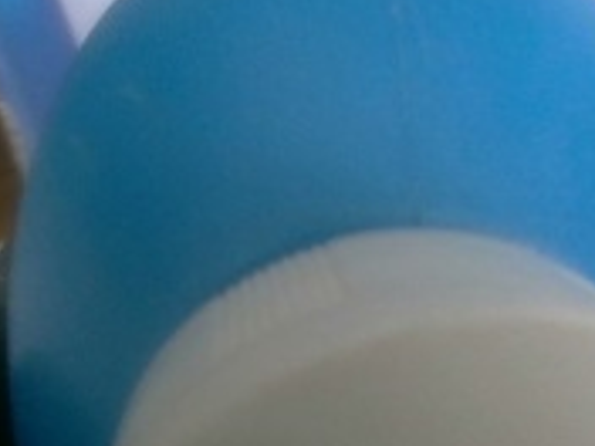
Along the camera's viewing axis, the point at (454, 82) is 87 millimetres out.
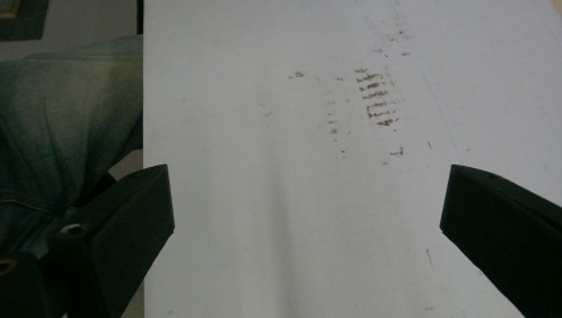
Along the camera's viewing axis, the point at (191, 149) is 274 millimetres out.
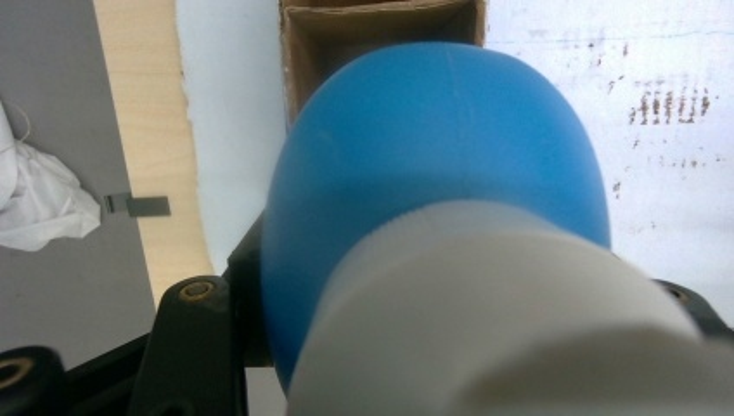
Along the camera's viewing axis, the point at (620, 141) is 358 millimetres out.
